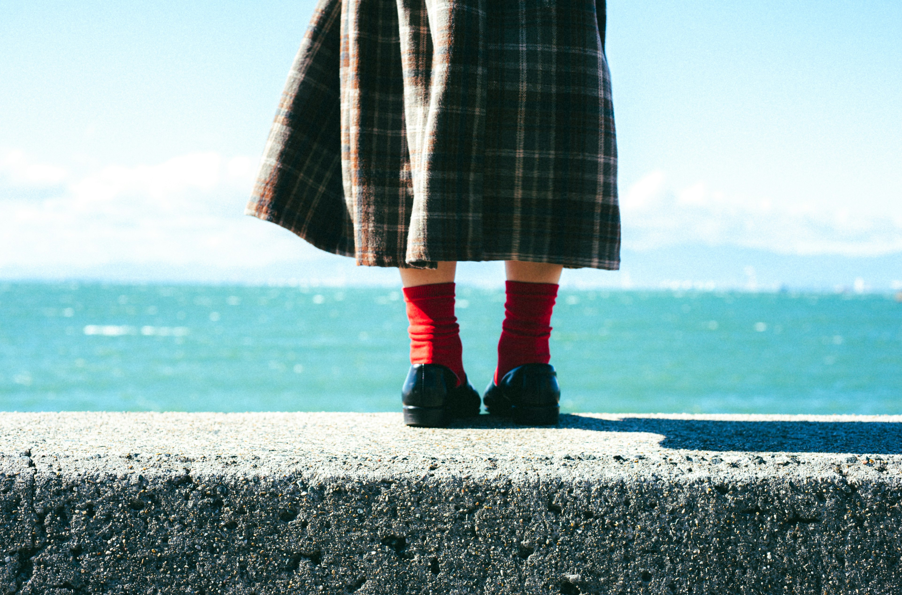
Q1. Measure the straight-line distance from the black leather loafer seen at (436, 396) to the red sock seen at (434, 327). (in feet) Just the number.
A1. 0.4

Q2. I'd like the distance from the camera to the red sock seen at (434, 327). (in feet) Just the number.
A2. 5.2

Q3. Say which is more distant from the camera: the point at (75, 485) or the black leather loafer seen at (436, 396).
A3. black leather loafer seen at (436, 396)

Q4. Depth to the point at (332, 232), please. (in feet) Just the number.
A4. 5.3

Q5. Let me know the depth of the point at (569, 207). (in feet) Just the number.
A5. 4.9

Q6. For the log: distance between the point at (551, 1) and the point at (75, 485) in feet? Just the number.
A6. 3.4

